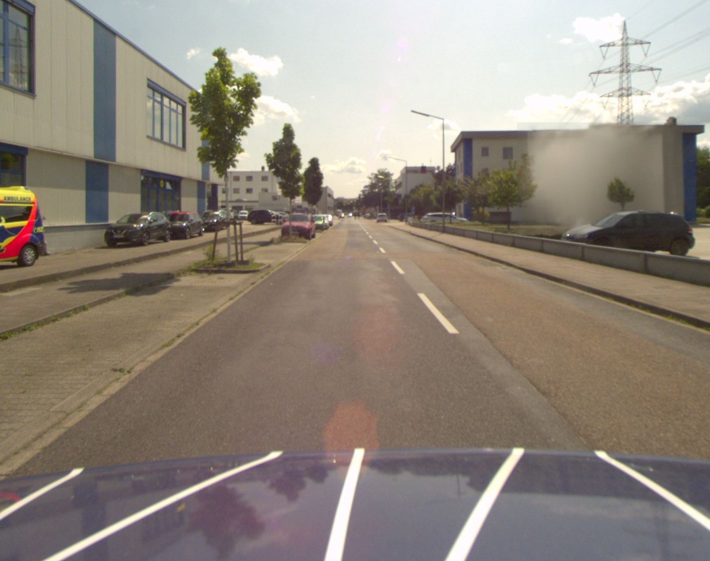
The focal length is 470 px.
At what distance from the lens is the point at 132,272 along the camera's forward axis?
1263cm

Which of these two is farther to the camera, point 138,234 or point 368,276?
point 138,234

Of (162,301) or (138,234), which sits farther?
(138,234)

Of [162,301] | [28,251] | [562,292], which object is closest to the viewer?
[162,301]

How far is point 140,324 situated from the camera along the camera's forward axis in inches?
294

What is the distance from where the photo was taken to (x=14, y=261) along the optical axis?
45.3 ft

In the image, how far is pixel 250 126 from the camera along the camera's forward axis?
1256 centimetres

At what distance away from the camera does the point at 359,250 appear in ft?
67.5

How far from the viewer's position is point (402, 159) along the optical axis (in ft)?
200

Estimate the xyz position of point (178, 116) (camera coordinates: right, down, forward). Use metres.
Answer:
(-11.88, -11.00, 30.54)

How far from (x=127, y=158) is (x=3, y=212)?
11.7 m

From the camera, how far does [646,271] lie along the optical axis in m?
10.8

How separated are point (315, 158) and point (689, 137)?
169 ft

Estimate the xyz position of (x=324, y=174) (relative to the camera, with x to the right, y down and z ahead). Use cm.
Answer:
(-252, -906, 3901)

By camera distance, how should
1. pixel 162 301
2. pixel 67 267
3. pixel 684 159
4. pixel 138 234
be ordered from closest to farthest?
pixel 162 301 → pixel 67 267 → pixel 138 234 → pixel 684 159

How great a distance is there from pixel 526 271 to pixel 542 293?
126 inches

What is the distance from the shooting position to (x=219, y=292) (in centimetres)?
1035

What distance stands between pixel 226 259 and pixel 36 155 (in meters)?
9.05

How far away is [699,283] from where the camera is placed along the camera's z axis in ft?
30.3

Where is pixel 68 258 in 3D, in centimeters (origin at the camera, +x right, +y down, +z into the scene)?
(-1125, -95, 1872)

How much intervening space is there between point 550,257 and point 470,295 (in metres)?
7.82

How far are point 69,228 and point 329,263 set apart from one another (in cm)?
1231
